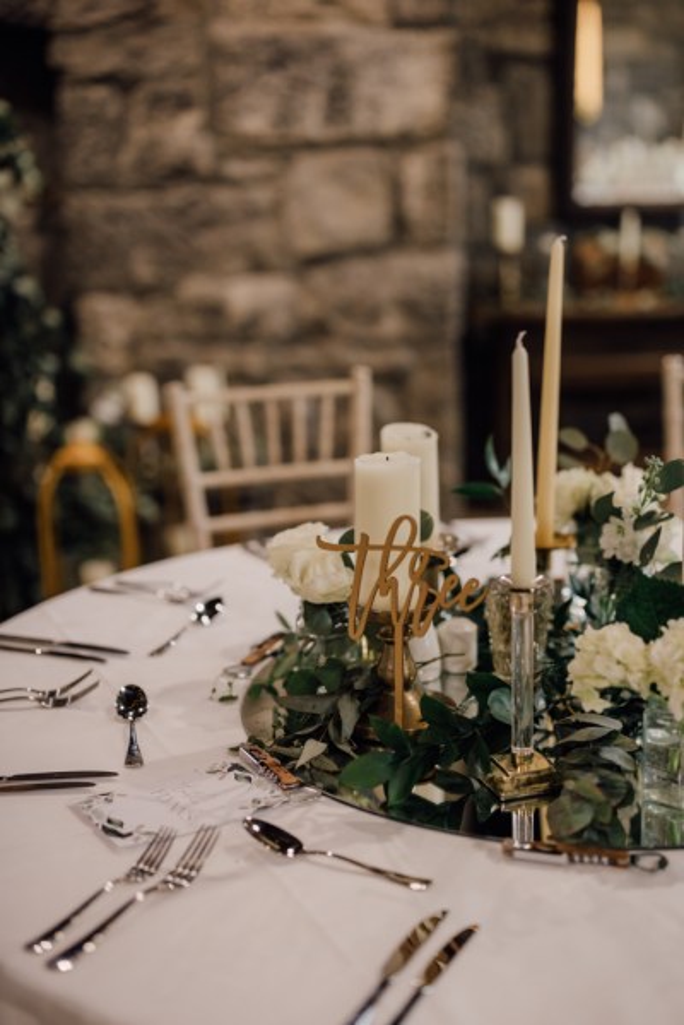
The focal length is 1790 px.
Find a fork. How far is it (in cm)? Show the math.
Location: (141, 895)
Edge pixels: (48, 967), (218, 837)
Span in pixels = sqrt((218 - 48)^2 + (967 - 837)^2) = 214 px
Physical span ≈ 15.5 cm
Depth = focal length * physical span / span in pixels = 1790 * 15.5 / 214 = 129.6 cm
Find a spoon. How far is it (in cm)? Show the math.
Location: (298, 847)
Edge pixels: (243, 825), (430, 885)
Span in pixels = sqrt((430 - 243)^2 + (885 - 825)^2) = 196 px
Physical span ≈ 14.7 cm
Depth = focal length * physical span / span in pixels = 1790 * 14.7 / 196 = 134.2 cm
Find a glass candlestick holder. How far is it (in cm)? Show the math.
Location: (520, 673)
Edge pixels: (508, 577), (520, 799)
Span in pixels = sqrt((520 - 508)^2 + (799 - 577)^2) = 222 px
Physical span ≈ 17.6 cm
Depth = focal length * physical span / span in pixels = 1790 * 17.6 / 222 = 141.9 cm
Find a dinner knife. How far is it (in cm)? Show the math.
Location: (436, 969)
Edge pixels: (392, 1024), (471, 926)
Span in pixels = sqrt((471 - 392)^2 + (1024 - 926)^2) = 126 px
Physical span ≈ 8.4 cm
Depth = focal length * physical span / span in pixels = 1790 * 8.4 / 126 = 119.3 cm
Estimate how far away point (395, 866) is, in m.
1.302
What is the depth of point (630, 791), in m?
1.401
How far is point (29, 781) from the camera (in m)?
1.450
